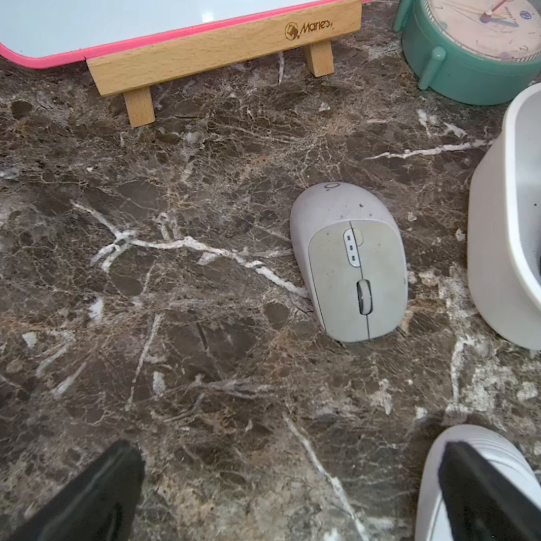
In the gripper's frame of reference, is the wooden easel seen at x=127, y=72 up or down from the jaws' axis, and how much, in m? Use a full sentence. In the gripper's frame, the vertical correction needed to align with the wooden easel seen at x=127, y=72 is 0.093 metres up.
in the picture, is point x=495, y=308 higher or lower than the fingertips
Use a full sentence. Point x=495, y=308 is higher in the picture.
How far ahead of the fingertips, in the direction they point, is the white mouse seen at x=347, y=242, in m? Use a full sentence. The approach depth from the fingertips to the white mouse seen at x=347, y=242 is about 0.122 metres.
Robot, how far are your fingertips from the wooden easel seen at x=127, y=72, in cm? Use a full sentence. The gap from the gripper tips to the wooden easel seen at x=127, y=72 is around 22.8 centimetres.
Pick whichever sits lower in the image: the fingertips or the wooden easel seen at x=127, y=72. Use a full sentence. The fingertips are lower in the image.
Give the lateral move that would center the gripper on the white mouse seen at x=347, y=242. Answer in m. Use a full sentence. For the fingers to line up with the white mouse seen at x=347, y=242, the hand should shift 0.033 metres to the right.
